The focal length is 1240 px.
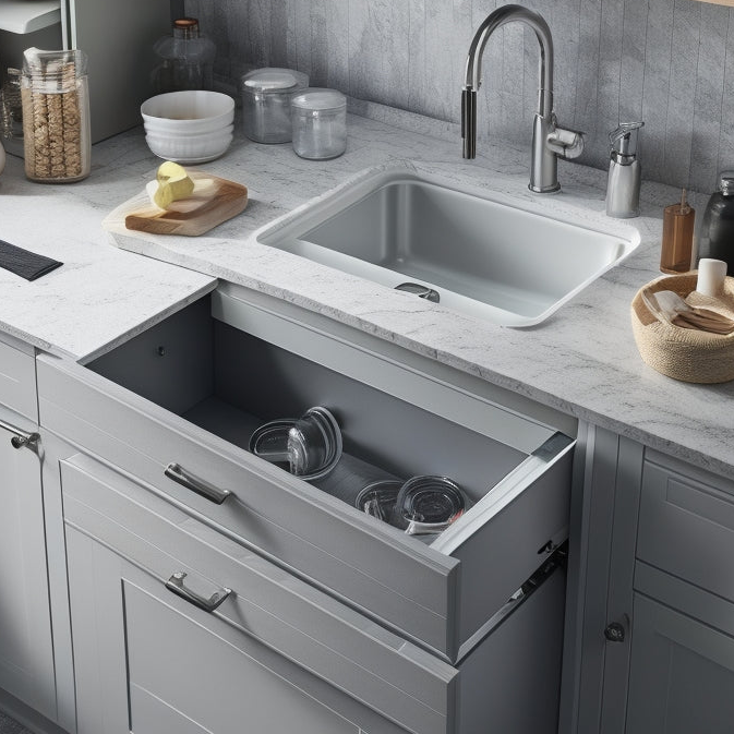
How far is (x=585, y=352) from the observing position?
165 centimetres

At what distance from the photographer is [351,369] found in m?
1.78

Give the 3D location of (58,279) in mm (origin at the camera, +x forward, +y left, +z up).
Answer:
(1882, 469, 133)

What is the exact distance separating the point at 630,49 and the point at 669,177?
0.22 meters

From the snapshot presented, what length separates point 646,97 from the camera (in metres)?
2.00

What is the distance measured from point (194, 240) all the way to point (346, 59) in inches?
23.6

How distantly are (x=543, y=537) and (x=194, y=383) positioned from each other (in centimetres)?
69

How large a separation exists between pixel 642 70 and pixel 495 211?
329mm

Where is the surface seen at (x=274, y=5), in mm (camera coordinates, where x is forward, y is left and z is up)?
(2380, 179, 696)

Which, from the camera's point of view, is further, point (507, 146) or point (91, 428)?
point (507, 146)

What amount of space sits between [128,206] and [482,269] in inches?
24.2

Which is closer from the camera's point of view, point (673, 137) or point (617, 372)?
point (617, 372)

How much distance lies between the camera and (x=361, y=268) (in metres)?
1.93

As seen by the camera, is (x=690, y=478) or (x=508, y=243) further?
(x=508, y=243)

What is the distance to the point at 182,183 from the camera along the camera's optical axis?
6.50 ft

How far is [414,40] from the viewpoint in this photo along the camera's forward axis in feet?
7.32

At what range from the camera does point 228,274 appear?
1.85 metres

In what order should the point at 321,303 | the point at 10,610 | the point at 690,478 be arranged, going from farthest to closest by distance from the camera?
1. the point at 10,610
2. the point at 321,303
3. the point at 690,478

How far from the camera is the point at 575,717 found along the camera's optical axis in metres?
1.79

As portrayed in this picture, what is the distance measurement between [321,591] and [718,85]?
1.01 meters

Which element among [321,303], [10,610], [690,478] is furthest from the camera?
[10,610]

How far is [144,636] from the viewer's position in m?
1.83

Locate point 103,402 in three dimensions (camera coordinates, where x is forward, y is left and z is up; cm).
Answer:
(166, 35, -5)
